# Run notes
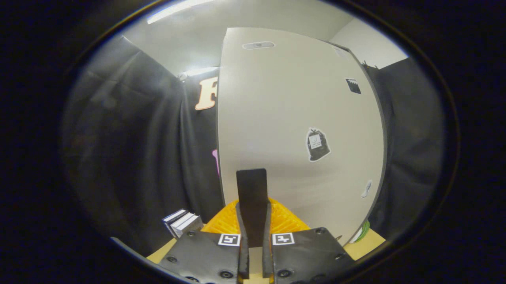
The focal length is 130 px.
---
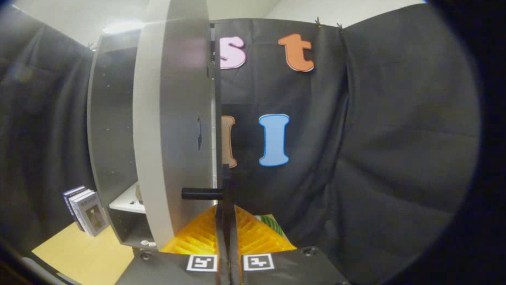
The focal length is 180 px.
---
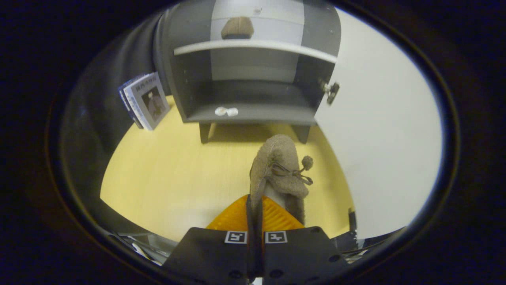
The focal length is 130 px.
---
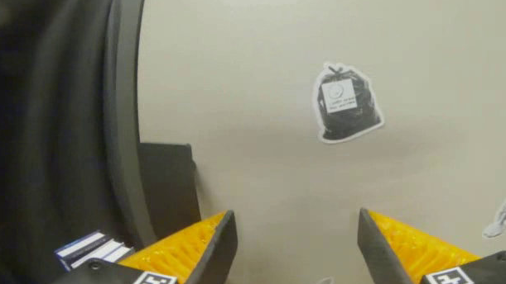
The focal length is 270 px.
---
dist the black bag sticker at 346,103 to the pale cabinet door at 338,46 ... 33 mm
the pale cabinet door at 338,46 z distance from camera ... 119 mm
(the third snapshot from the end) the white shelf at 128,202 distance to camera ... 438 mm
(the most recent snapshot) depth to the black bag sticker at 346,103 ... 122 mm
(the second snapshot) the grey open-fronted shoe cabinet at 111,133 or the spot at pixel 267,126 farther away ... The spot at pixel 267,126
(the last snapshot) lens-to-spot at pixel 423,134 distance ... 117 mm
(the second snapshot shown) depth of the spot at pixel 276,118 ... 922 mm
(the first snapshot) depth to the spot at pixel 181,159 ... 860 mm
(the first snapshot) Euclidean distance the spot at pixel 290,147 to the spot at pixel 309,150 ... 30 mm
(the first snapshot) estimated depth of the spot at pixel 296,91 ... 178 mm
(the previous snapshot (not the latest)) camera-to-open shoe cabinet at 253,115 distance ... 301 mm
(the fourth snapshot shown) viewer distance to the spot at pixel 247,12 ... 125 mm
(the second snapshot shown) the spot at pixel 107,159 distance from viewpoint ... 432 mm
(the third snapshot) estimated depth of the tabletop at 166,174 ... 304 mm
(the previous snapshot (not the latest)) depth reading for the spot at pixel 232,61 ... 418 mm
